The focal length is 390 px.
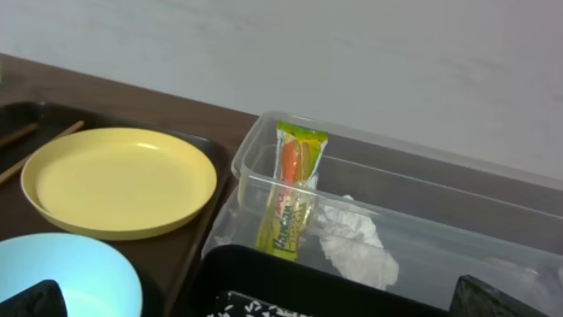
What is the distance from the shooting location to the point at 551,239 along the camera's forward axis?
1.261 ft

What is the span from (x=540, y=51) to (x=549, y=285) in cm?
30.5

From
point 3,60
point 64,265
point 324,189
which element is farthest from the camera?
point 3,60

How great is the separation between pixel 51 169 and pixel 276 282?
26.0cm

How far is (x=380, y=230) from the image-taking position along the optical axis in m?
0.322

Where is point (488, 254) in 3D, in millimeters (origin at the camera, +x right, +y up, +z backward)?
(175, -82, -343)

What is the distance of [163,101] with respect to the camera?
598mm

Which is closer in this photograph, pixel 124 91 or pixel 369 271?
pixel 369 271

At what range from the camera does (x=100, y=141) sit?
0.434 meters

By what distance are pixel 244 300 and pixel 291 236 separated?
0.206 ft

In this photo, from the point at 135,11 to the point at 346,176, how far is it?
1.370 ft

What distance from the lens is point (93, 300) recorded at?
0.254 metres

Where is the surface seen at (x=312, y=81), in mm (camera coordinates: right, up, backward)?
(45, 113, -586)

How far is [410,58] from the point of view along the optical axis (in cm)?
55.2

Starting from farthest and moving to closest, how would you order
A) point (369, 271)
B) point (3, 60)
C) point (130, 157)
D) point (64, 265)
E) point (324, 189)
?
point (3, 60)
point (130, 157)
point (324, 189)
point (369, 271)
point (64, 265)

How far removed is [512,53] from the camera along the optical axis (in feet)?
1.742

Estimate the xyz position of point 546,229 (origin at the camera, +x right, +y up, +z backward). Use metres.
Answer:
(0.247, -0.067, -0.382)

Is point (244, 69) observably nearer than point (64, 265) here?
No

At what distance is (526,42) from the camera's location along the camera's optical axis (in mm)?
523

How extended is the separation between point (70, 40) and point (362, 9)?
46.0cm

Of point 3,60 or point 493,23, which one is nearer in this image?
point 493,23

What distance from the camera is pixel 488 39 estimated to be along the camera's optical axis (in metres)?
0.528

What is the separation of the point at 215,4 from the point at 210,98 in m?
0.141
